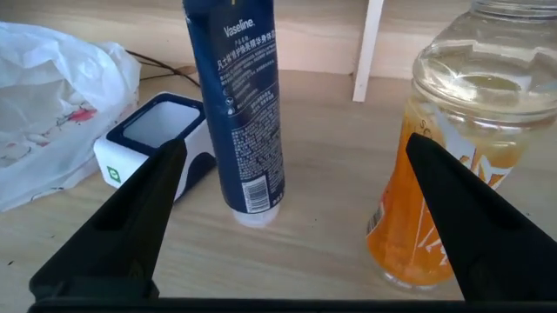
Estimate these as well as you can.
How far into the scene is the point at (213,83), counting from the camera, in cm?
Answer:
About 16.6 cm.
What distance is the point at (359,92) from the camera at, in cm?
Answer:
About 43.2 cm.
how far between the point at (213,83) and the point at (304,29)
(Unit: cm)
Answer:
About 37.6 cm.
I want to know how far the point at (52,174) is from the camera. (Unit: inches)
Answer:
About 11.3 in.
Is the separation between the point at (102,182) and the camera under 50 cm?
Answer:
Yes.
